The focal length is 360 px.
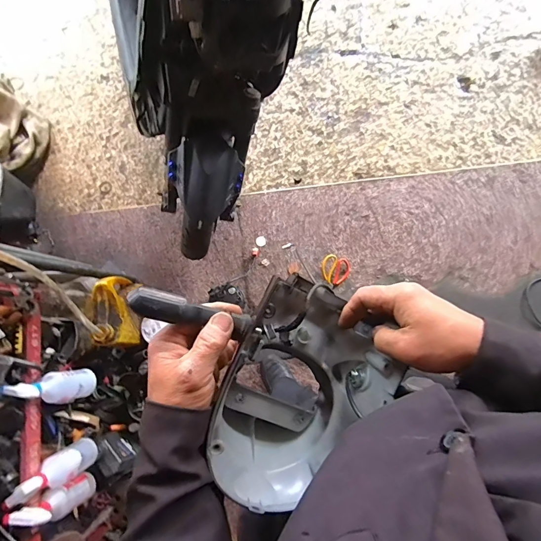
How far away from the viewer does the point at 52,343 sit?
110.4cm

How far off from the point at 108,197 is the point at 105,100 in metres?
0.444

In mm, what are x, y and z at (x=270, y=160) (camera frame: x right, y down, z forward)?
(1, -452, 1487)

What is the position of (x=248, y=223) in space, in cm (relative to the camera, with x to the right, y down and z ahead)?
(-8.8, -18.3, 142.1)

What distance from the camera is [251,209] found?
143.5 cm

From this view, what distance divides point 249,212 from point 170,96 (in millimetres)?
618

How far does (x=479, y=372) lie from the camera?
29.8 cm

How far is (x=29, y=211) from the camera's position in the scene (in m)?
1.383

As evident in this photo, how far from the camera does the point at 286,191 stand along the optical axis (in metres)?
1.459

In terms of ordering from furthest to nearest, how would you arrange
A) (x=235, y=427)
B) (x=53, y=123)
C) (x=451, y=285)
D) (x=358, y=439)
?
(x=53, y=123), (x=451, y=285), (x=235, y=427), (x=358, y=439)

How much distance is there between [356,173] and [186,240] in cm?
78.3

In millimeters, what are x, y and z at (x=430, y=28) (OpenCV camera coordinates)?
(711, -1076, 1616)

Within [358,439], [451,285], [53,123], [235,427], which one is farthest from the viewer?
[53,123]

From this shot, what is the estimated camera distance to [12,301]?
2.713ft

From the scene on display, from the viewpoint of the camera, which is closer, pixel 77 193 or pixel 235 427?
pixel 235 427

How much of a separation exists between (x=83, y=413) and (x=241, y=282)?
2.212 feet

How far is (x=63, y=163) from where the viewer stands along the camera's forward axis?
1483 mm

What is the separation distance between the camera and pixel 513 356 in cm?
28.8

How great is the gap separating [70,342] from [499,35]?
2.141 meters

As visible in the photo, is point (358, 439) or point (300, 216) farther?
point (300, 216)

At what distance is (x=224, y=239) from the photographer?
1.415 metres

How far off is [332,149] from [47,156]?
3.844 ft

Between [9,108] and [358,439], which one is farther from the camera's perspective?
[9,108]
